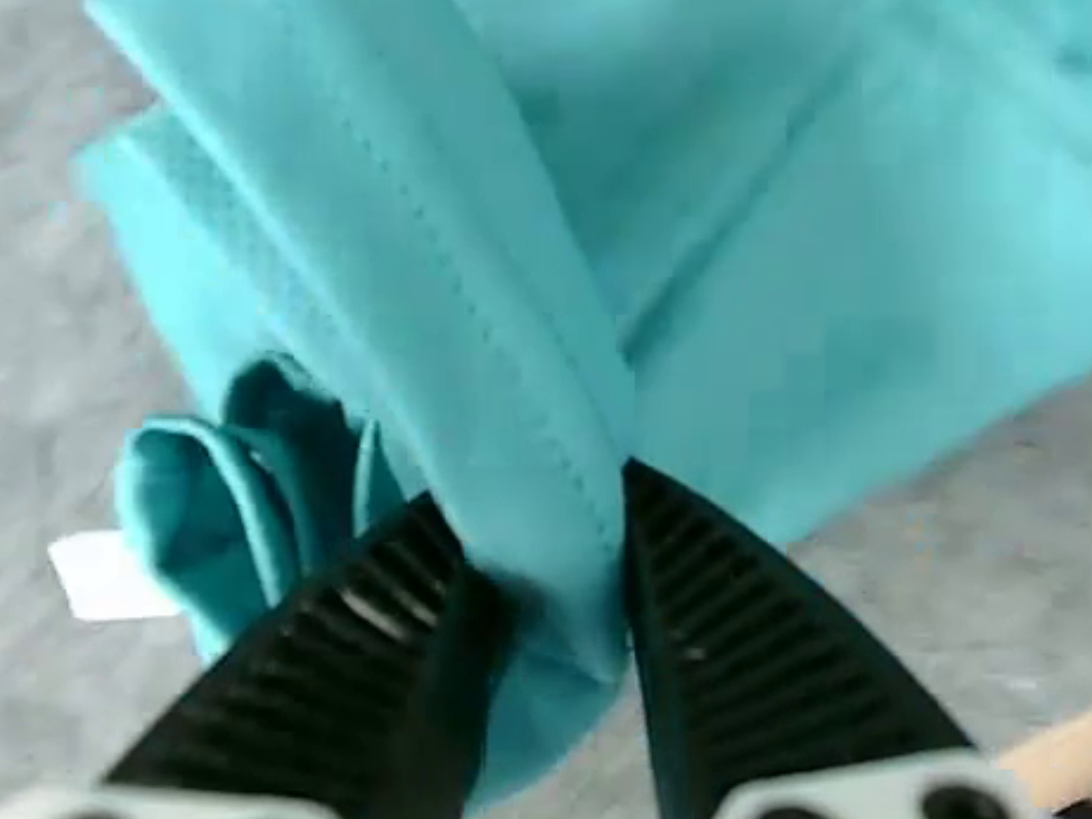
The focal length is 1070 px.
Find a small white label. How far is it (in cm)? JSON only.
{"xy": [103, 571], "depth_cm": 23.4}
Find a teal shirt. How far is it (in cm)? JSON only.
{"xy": [872, 221], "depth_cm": 21.2}
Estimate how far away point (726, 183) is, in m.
0.21
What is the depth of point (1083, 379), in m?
0.22
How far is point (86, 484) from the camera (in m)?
0.23
